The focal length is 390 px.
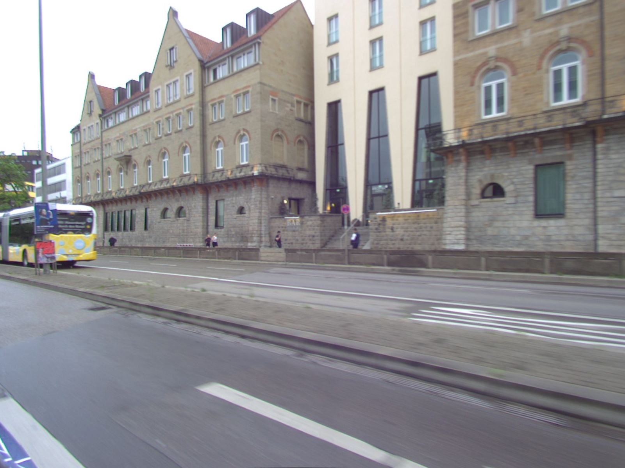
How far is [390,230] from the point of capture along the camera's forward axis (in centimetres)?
2281

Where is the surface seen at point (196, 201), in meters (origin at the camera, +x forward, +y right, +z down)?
(33.25, -10.03, -2.77)

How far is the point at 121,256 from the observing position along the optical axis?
35.1m

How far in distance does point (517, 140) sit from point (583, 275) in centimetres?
712

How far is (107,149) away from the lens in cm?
4627

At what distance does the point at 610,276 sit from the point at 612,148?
565 centimetres

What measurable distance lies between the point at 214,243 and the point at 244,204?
3.81 m

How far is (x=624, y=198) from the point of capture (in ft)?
50.0

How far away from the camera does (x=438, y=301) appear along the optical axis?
30.7ft

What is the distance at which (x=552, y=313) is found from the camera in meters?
7.80

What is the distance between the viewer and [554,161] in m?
17.2

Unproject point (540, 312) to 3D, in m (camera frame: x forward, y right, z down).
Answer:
(7.81, 4.47, 1.49)

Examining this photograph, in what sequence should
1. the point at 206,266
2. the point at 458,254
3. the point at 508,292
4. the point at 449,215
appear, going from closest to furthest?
the point at 508,292
the point at 458,254
the point at 449,215
the point at 206,266

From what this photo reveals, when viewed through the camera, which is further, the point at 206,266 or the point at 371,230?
the point at 371,230

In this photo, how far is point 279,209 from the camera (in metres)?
29.8

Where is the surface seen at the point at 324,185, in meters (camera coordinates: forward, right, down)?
(31.54, 0.96, -3.84)

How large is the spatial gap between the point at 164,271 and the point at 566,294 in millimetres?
16595

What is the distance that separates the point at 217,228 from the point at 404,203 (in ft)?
50.5

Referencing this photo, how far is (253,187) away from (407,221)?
12399 mm

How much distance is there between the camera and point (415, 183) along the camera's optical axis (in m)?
26.8

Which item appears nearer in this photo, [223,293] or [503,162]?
[223,293]

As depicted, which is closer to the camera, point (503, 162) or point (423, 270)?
point (423, 270)

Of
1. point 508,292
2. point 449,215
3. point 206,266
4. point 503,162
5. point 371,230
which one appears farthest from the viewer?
point 371,230
